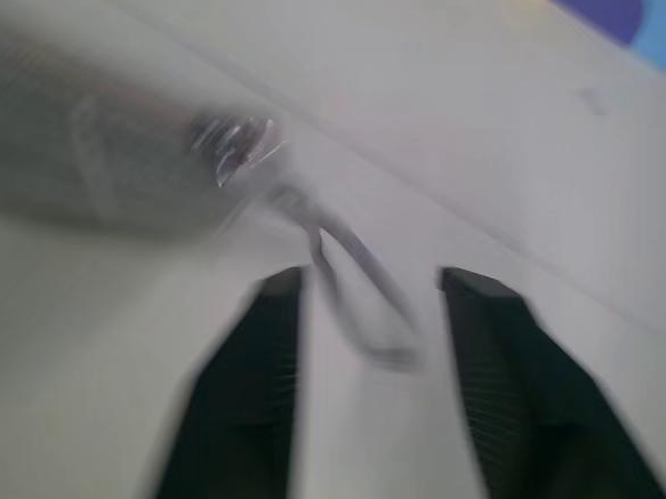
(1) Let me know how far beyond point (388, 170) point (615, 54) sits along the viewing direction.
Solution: 0.175 m
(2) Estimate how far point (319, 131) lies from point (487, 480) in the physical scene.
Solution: 0.221 m
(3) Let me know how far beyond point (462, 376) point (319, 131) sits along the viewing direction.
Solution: 0.181 m
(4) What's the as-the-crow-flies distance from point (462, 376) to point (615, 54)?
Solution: 0.497 m
